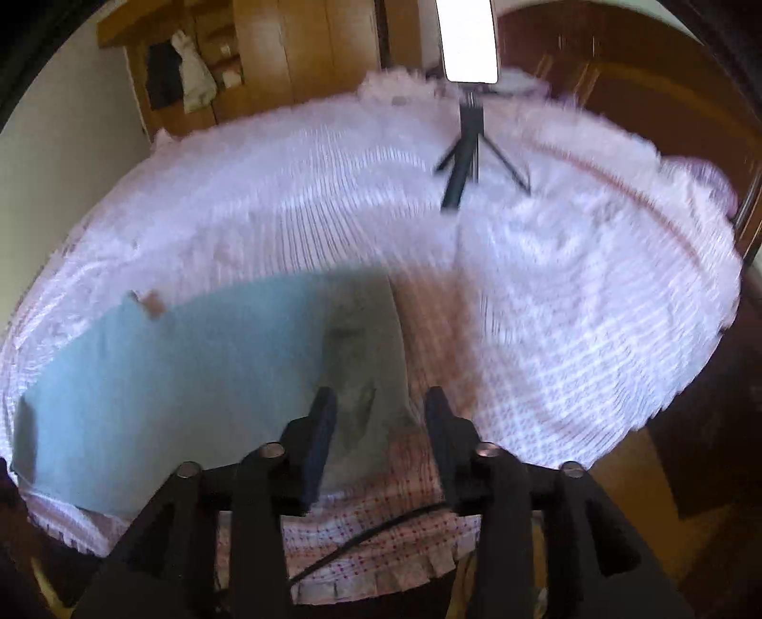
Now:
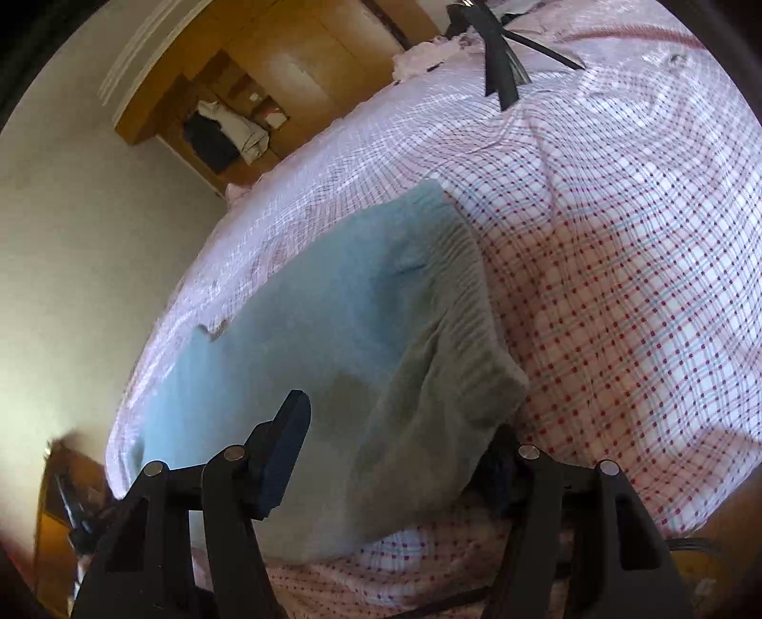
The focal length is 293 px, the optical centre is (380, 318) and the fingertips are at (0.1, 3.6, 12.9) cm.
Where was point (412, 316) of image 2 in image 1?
[351, 365]
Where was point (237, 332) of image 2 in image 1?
[183, 321]
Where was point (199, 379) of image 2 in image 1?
[129, 348]
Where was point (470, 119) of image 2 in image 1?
[416, 199]
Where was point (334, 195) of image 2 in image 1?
[278, 212]
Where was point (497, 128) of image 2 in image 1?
[433, 224]
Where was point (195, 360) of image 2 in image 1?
[125, 328]
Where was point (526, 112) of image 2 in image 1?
[459, 227]
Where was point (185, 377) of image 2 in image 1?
[109, 340]
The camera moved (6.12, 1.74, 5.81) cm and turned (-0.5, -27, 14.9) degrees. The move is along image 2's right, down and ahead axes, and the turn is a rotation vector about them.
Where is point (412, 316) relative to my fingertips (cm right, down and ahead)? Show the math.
In image 1: (351, 365)
Lens distortion: small
Corrected for the turn = (351, 365) rotated by (0.5, 27, -14.9) degrees = (507, 353)
Shift in x = 507 - 412 = 95 px
Pixels from centre = 507 - 380 = 127 px
Depth = (focal length * move right - pixels from centre * move ahead) / shift = (293 * 6.12 - 127 * 5.81) / 95 = (1793.16 - 737.87) / 95 = 1055.29 / 95 = 11.1 cm
Right of the camera = (x - centre x) * depth / focal length = (412 - 380) * 11.1 / 293 = 1.2 cm
Down from the camera = (y - centre y) * depth / focal length = (316 - 318) * 11.1 / 293 = -0.1 cm
From the fingertips = (right, down, depth) - fingertips = (1.2, -0.1, 11.1) - (0.1, 3.6, 12.9) = (1.1, -3.7, -1.8) cm
Would closing now pinch that exact spot? no
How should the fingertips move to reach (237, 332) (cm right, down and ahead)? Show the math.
In image 1: (183, 321)
Lens distortion: too large to triangulate
Estimated depth: about 20.3 cm
Right of the camera: about -10.8 cm
Down from the camera: about 1.0 cm
From the fingertips = (right, down, depth) - fingertips = (-10.8, 1.0, 20.3) - (0.1, 3.6, 12.9) = (-10.9, -2.6, 7.4) cm
Would closing now pinch that exact spot? no
